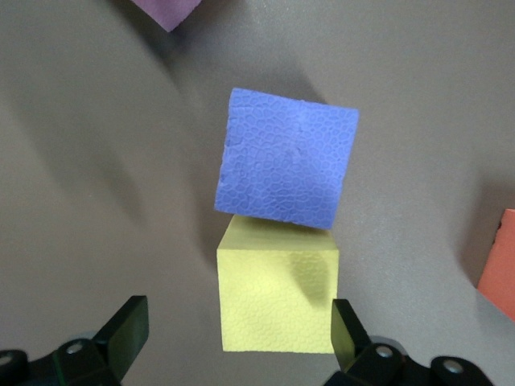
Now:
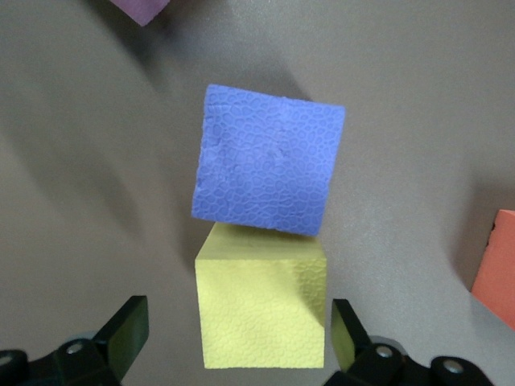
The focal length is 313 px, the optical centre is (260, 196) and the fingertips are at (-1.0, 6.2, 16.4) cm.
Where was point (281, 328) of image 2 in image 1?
[295, 315]
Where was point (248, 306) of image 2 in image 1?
[265, 294]
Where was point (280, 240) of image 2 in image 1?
[295, 233]
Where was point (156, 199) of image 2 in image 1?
[177, 194]
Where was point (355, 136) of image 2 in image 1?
[367, 136]
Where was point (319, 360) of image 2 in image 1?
[330, 345]
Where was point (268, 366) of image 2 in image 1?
[282, 350]
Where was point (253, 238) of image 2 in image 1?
[269, 231]
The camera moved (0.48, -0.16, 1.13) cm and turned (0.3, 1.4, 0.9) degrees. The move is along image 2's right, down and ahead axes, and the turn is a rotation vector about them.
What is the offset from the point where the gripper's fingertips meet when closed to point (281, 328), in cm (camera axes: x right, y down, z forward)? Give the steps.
Match in image 1: (295, 315)
Lens distortion: small
Without the rotation = (295, 315) rotated by (-0.3, -1.4, -0.9) degrees = (289, 316)
Parallax in y = 316 − 328 = -12 px
Pixels from centre = 316 − 196 = 120 px
Depth = (focal length × move down − pixels from centre × move ahead) / parallax = (313 × (-0.16) − 120 × 1.13) / (-12) = (-50.08 − 135.6) / (-12) = -185.68 / (-12) = 15.5 cm
Right of the camera = (x − centre x) × depth / focal length = (281 − 260) × 15.5 / 313 = 1.0 cm
Down from the camera = (y − centre y) × depth / focal length = (328 − 196) × 15.5 / 313 = 6.5 cm
Offset = (right, down, depth) − fingertips = (1.0, 6.5, 15.5) − (-1.0, 6.2, 16.4) = (2.0, 0.3, -0.9) cm
Between the fingers? maybe
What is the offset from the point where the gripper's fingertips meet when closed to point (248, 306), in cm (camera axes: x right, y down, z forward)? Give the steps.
Match in image 1: (265, 294)
Lens distortion: small
Without the rotation = (265, 294) rotated by (-0.3, -1.4, -0.9) degrees = (259, 296)
Parallax in x = 259 − 248 = 11 px
Pixels from centre = 259 − 260 = -1 px
Depth = (focal length × move right − pixels from centre × move ahead) / parallax = (313 × 0.48 − (-1) × 1.13) / 11 = (150.24 − (-1.13)) / 11 = 151.37 / 11 = 13.8 cm
Right of the camera = (x − centre x) × depth / focal length = (248 − 260) × 13.8 / 313 = -0.5 cm
Down from the camera = (y − centre y) × depth / focal length = (306 − 196) × 13.8 / 313 = 4.8 cm
Offset = (right, down, depth) − fingertips = (-0.5, 4.8, 13.8) − (-1.0, 6.2, 16.4) = (0.5, -1.4, -2.6) cm
Between the fingers? maybe
